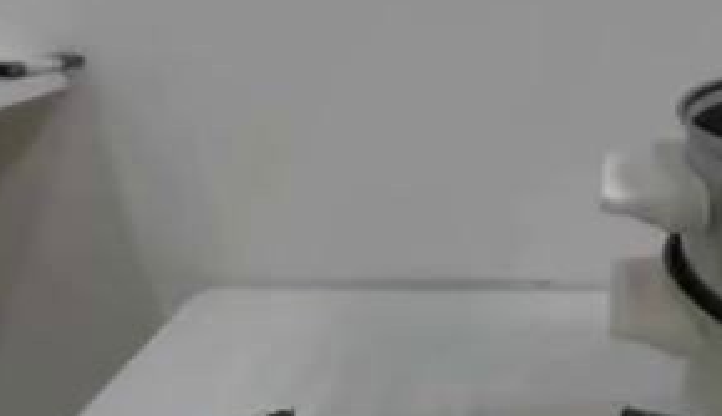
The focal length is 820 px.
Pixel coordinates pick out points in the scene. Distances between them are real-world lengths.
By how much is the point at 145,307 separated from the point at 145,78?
22.4cm

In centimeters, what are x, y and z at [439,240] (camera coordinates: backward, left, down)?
(-73.0, -7.1, 2.9)

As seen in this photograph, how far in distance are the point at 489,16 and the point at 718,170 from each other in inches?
14.95

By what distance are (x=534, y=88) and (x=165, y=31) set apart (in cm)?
32.3

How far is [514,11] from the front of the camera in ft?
2.156

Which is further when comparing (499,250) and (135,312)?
(135,312)

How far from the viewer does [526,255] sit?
71.6cm

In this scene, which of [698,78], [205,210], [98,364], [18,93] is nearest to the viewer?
[698,78]

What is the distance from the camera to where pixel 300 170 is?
74.0 cm

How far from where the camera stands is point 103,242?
80.5cm

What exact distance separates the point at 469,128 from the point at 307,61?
150 millimetres

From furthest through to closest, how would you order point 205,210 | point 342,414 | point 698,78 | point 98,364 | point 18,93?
point 98,364
point 205,210
point 18,93
point 698,78
point 342,414

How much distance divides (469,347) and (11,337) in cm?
49.9

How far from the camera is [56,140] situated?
784 millimetres

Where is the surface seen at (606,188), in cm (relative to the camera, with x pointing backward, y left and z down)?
(-35.4, -10.8, -0.9)

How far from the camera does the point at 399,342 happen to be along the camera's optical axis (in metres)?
0.643

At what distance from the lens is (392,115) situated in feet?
2.320

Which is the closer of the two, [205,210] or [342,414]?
[342,414]

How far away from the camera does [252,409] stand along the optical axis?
56.7 cm

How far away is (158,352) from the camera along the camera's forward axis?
66.5 centimetres

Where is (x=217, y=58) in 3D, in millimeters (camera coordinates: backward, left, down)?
(-728, 123, -130)

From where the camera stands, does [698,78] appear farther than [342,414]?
Yes

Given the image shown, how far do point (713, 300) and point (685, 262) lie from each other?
0.122 feet
